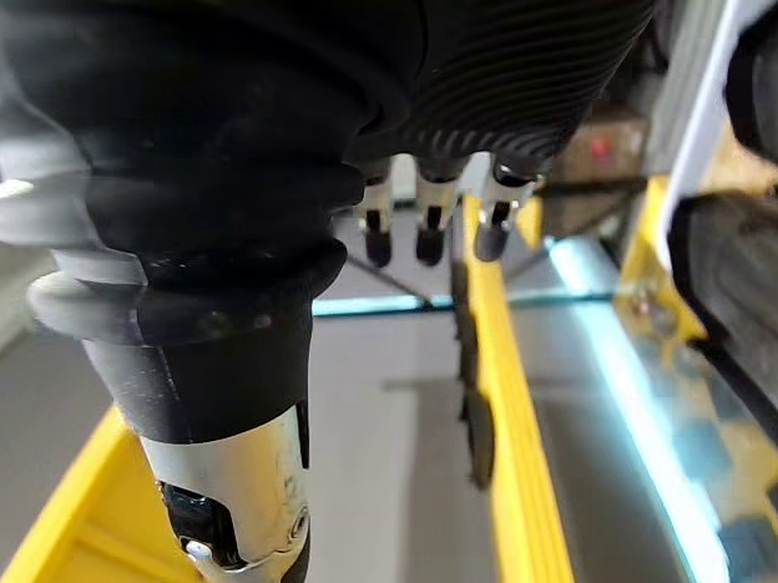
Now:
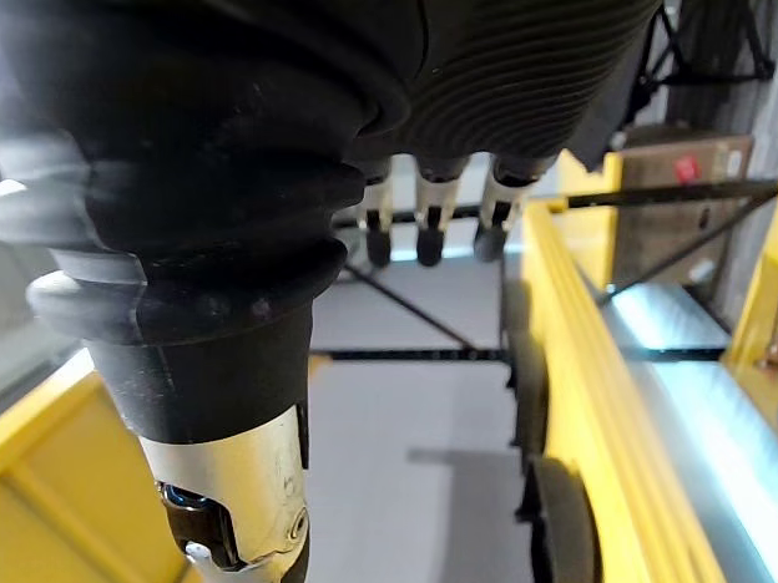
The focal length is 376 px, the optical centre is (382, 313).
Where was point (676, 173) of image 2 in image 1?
[593, 152]
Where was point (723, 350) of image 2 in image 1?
[612, 296]
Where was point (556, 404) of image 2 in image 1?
[482, 354]
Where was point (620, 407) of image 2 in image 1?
[509, 360]
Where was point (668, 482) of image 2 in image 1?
[525, 398]
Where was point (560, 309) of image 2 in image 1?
[484, 295]
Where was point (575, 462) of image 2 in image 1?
[489, 389]
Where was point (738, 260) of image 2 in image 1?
[634, 222]
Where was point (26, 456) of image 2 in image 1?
hidden
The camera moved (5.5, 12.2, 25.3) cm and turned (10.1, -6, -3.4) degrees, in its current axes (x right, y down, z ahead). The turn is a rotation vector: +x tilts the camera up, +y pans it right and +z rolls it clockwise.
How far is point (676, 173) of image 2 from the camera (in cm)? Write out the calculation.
Same point in image 1: (593, 152)
Lens distortion: small
Without the rotation = (593, 152) rotated by (-10.1, 6, 3.4) degrees = (642, 232)
Shift in y = 232 - 173 = 59 px
Pixels from centre = 232 - 313 = -81 px
Depth = (focal length · move down - pixels from centre · move ahead) / shift = (376 · 12.2 - (-81) · 25.3) / 59 = (4587.2 - (-2049.3)) / 59 = 6636.5 / 59 = 112.5 cm
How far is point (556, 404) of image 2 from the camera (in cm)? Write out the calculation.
Same point in image 1: (482, 354)
Lens distortion: small
Without the rotation = (482, 354) rotated by (-10.1, 6, 3.4) degrees = (525, 433)
Shift in x = 525 - 556 = -31 px
Pixels from centre = 525 - 382 = 143 px
Depth = (focal length · move right - pixels from centre · move ahead) / shift = (376 · 5.5 - 143 · 25.3) / (-31) = (2068 - 3617.9) / (-31) = -1549.9 / (-31) = 50.0 cm
